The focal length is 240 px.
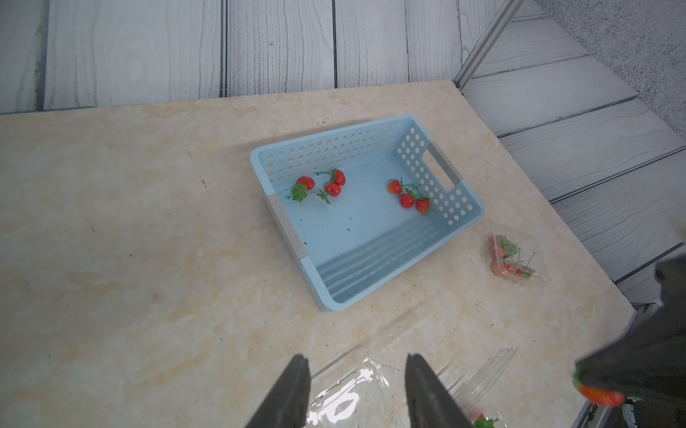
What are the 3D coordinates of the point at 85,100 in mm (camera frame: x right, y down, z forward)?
(-367, -160, 336)

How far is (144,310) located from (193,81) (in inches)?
12.81

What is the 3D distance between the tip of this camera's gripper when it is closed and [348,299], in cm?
15.6

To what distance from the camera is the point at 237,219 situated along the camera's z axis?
1.086 feet

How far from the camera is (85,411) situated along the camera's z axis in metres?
0.215

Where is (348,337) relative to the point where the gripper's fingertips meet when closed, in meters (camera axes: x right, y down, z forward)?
(-0.001, 0.088, 0.214)

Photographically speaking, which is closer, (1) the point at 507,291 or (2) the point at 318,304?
(2) the point at 318,304

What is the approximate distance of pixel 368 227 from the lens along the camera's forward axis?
0.386 m

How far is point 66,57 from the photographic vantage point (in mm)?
297

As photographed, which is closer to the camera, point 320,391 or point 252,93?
point 320,391

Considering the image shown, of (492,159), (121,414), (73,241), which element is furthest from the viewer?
(492,159)

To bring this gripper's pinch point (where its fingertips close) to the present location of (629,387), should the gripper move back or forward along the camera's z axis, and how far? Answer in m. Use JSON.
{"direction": "forward", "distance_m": 0.051}

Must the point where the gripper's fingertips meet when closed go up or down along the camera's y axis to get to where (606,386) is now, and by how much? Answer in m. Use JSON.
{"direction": "down", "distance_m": 0.047}

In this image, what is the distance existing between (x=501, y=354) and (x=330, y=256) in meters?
0.297

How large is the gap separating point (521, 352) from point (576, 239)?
346 millimetres

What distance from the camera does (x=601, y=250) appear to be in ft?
1.843

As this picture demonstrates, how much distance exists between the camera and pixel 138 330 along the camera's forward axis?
0.820ft

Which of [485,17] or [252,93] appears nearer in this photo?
[252,93]

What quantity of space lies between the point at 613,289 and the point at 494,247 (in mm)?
343

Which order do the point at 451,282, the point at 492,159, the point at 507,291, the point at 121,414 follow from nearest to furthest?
the point at 121,414, the point at 451,282, the point at 507,291, the point at 492,159

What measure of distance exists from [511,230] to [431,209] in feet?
0.528

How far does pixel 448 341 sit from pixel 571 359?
24.7 centimetres

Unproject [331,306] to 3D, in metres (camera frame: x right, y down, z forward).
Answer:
(-0.017, 0.079, 0.240)

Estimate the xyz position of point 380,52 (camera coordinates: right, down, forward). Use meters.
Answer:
(0.069, -0.348, 0.525)

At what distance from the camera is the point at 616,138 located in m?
0.512

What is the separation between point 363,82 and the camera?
56.0cm

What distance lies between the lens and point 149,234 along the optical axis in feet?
0.951
